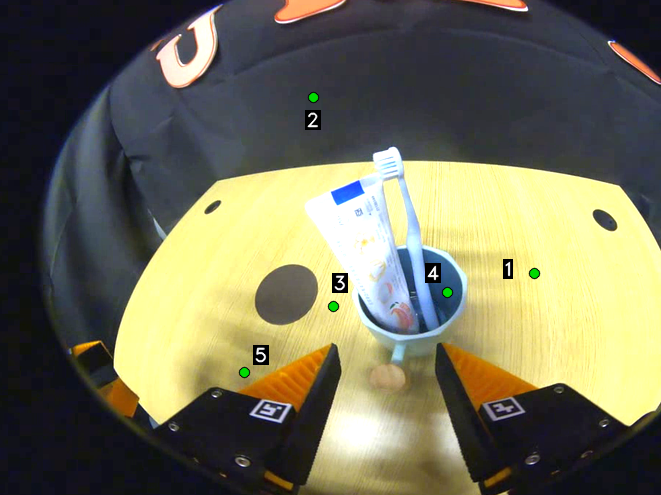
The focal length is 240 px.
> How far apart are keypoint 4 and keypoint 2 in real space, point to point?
15.4 in.
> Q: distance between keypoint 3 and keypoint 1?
9.5 in.
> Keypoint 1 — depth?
7.4 in.
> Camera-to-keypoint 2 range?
12.7 in.
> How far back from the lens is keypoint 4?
6.7 in.
